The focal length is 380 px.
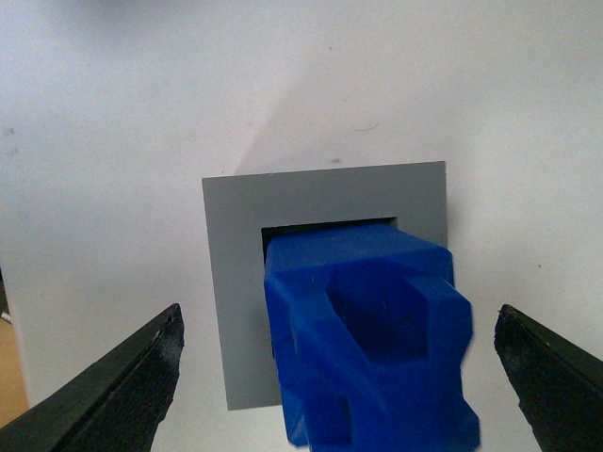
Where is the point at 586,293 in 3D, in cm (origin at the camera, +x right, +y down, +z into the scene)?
(18.5, 4.1, 24.1)

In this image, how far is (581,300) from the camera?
241 millimetres

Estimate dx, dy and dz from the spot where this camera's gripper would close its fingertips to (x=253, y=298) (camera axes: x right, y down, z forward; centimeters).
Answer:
(-2.5, 0.2, 3.5)

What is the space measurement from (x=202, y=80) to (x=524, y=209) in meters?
0.21

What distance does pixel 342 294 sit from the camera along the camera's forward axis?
0.297 feet

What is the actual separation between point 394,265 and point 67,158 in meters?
0.20

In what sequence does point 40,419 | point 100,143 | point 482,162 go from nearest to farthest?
point 40,419
point 100,143
point 482,162

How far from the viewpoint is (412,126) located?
0.22 metres

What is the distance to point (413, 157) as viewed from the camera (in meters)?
0.22

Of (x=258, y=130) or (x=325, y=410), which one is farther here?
(x=258, y=130)

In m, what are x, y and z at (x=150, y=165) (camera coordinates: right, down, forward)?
(-0.085, -0.037, 0.211)

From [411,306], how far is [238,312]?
2.79 inches

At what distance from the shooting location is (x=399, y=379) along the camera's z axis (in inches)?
2.84

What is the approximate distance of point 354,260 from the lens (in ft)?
0.30

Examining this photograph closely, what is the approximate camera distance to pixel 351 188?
0.13 metres

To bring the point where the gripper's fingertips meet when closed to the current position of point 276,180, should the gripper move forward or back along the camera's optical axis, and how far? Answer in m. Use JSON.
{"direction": "forward", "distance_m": 0.030}

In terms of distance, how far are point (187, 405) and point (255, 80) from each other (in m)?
0.20

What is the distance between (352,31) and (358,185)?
0.13 m

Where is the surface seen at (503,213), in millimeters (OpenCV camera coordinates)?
(125, -11, 232)

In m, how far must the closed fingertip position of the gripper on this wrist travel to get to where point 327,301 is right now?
0.02

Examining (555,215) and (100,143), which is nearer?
(100,143)

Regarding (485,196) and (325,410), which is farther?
(485,196)

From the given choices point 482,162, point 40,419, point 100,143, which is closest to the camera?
point 40,419

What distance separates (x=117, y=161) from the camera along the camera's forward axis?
209 millimetres

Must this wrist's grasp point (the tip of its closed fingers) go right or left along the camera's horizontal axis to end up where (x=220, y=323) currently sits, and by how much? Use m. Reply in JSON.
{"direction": "left", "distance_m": 0.037}

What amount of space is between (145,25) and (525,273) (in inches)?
10.62

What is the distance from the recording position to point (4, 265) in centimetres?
20.7
